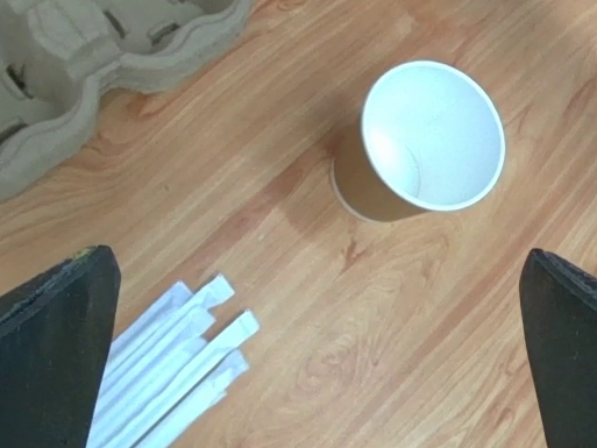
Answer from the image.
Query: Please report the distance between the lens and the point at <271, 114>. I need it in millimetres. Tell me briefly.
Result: The point at <271, 114> sits about 495 mm away.
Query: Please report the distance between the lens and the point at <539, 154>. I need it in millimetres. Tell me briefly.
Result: The point at <539, 154> sits about 553 mm away.
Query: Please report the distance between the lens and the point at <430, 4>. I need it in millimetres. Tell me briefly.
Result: The point at <430, 4> sits about 554 mm away.
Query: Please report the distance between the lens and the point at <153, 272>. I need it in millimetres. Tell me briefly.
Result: The point at <153, 272> sits about 449 mm away.
